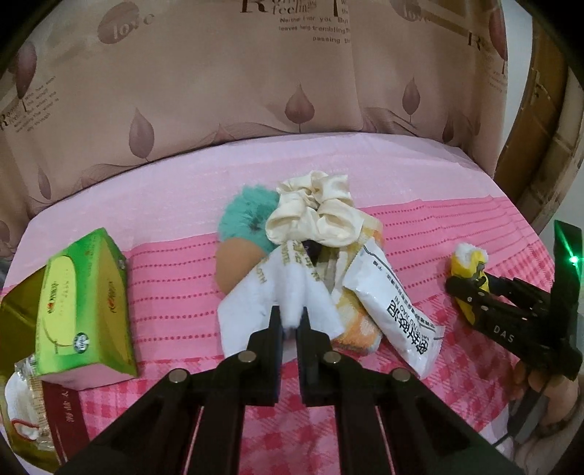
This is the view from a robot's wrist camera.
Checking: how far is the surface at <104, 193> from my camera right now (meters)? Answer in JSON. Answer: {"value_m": 0.291}
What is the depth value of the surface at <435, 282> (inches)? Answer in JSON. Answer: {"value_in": 7.7}
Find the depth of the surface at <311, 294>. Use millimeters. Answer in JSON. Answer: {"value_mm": 118}
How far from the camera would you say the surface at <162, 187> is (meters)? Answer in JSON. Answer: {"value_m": 0.287}
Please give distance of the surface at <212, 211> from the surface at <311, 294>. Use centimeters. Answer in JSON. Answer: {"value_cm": 18.2}
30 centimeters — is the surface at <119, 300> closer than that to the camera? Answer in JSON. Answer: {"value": true}
